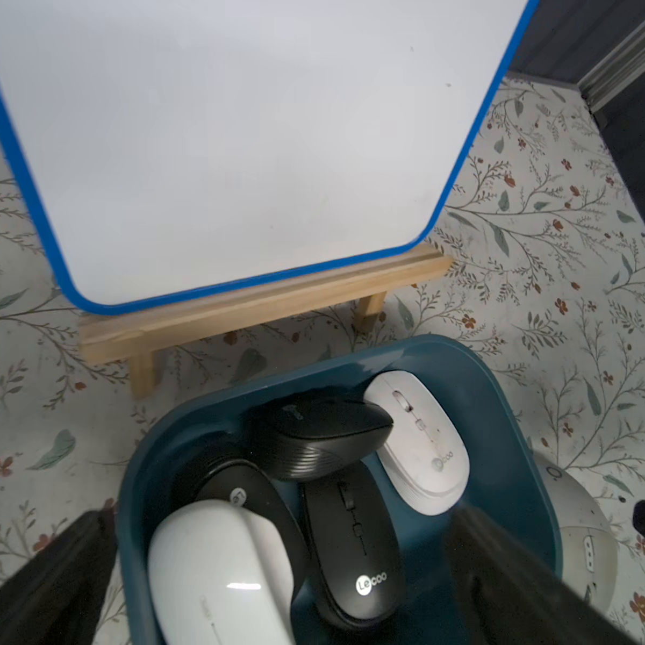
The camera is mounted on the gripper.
**Question:** Work out how the tool tip must move in its own frame to touch the large white mouse at 223,564.
**Answer:** Left 26 millimeters, down 90 millimeters, forward 45 millimeters

**Question:** Is the black mouse at 353,553 to the gripper's left or to its right?
**Answer:** Right

**Question:** In the wrist camera's image, what's the vertical gap between the black mouse at 353,553 and the gripper's pointing direction?
**Answer:** Down 129 millimeters

**Question:** Need the left-right offset of the small white mouse at 420,446 wrt the fingertips.
**Answer:** Right 101 millimeters

**Question:** Along the approach vector, what's the offset from the TCP to the black mouse at 353,553?
**Answer:** 75 millimeters

**Question:** How far does the hand have to reach forward to get level with the small white mouse at 420,446?
**Answer:** 128 millimeters

